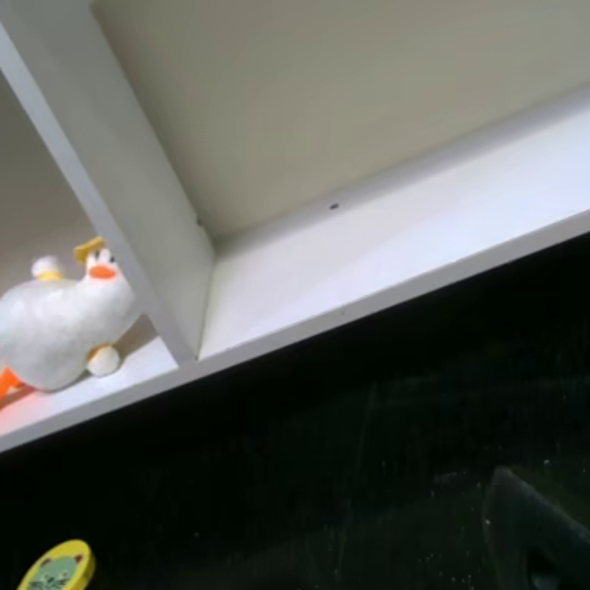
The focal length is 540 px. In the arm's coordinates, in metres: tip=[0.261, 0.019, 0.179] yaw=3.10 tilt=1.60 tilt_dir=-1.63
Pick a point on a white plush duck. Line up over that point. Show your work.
White plush duck: pixel (61, 320)
Going straight down, the gripper lands: below the picture
Gap right in the picture: about -0.151 m
Gap up in the picture: about 0.226 m
Picture right, in the arm's axes = (cos(yaw), sin(yaw)) = (cos(3.10), sin(3.10)) = (-0.999, 0.042)
Picture up, in the arm's axes = (-sin(yaw), cos(yaw)) = (-0.042, -0.999)
Move = gap right * picture right + gap up * picture up = -0.151 * (-0.999, 0.042) + 0.226 * (-0.042, -0.999) = (0.141, -0.232) m
Target = tip + move = (0.261, 0.019) + (0.141, -0.232) = (0.402, -0.213) m
Distance to move = sqrt(0.141^2 + (-0.232)^2) = 0.271 m
Lined up before moving (within 0.02 m)? 0.271 >= 0.02, so no
